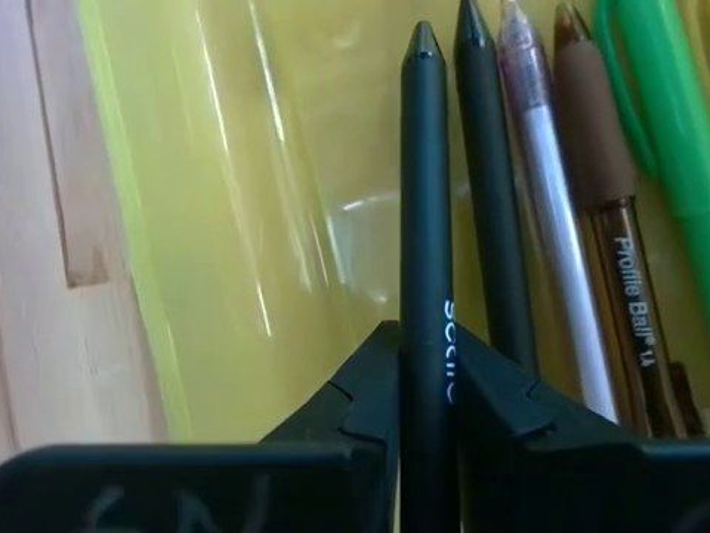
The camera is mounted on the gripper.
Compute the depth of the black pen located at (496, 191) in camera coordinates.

~0.104 m

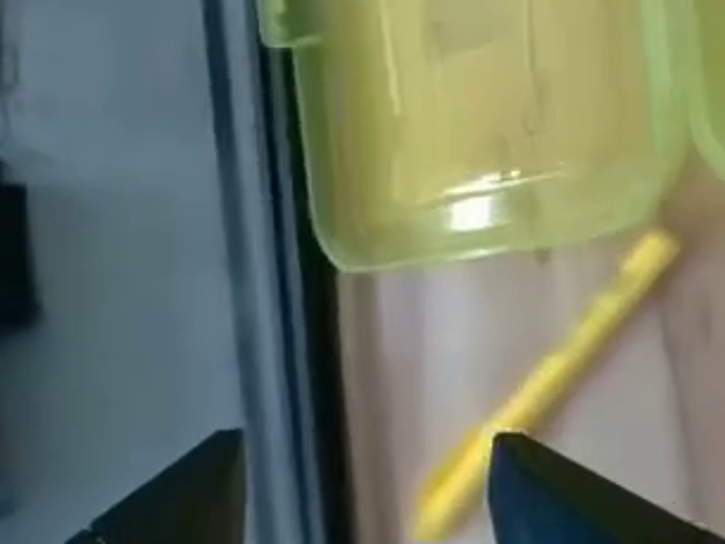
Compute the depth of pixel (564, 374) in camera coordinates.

~0.241 m

